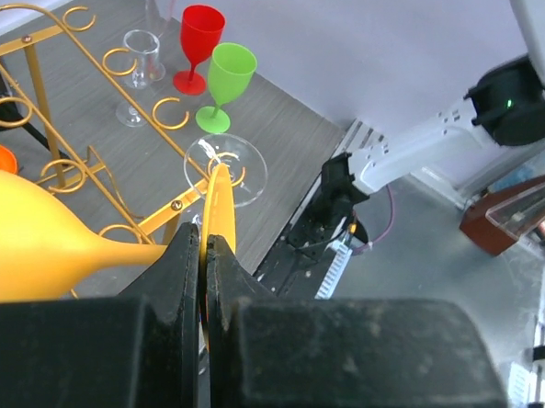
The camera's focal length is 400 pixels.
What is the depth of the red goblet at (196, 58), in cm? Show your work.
Physical span ≈ 18.4 cm
Opposite edges: (191, 94), (205, 6)
Apparent span = sqrt((205 - 191)^2 + (94 - 6)^2) = 89 px
Depth = focal length * physical span / apparent span = 400 * 18.4 / 89 = 82.7 cm
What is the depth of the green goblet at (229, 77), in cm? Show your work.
Physical span ≈ 18.5 cm
Opposite edges: (215, 132), (238, 44)
Apparent span = sqrt((238 - 215)^2 + (132 - 44)^2) = 91 px
Depth = focal length * physical span / apparent span = 400 * 18.5 / 91 = 81.3 cm
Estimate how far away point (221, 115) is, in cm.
85.1
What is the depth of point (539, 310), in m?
0.786
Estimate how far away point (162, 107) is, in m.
0.828
